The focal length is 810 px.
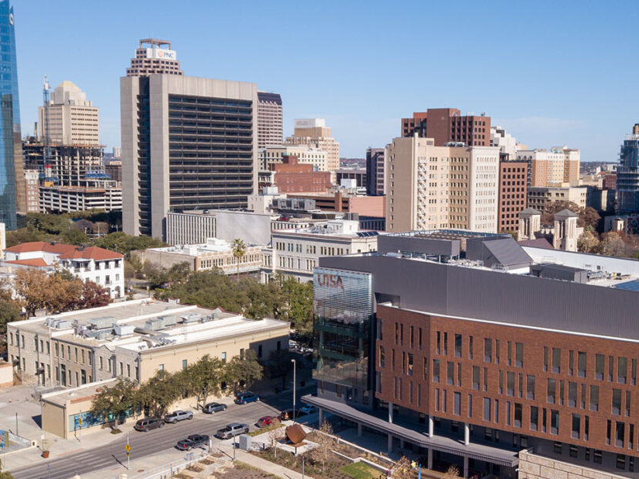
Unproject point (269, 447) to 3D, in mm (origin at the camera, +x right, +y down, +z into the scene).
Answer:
(-4699, 19701, 76713)

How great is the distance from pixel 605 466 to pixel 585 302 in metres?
12.5

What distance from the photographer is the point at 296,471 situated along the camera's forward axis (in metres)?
71.5

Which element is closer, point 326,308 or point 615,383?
point 615,383

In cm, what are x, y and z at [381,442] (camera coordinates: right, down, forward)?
(592, 1941, 7717)

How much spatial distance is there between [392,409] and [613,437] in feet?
68.3

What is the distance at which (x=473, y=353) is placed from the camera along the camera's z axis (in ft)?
216

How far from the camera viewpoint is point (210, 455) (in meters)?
75.2

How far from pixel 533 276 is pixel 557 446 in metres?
14.0

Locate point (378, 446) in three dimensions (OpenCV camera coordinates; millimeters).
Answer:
(5603, 19532, 75928)

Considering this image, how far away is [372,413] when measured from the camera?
2990 inches

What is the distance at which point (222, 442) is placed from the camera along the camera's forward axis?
78.5 metres

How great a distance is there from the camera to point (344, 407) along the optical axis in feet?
256

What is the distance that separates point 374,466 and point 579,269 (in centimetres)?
2521

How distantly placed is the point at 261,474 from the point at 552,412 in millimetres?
25822

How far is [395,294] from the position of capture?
7431 cm

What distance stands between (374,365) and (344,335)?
427 centimetres

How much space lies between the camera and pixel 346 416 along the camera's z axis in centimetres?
7666

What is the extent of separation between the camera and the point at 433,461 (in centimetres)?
7044
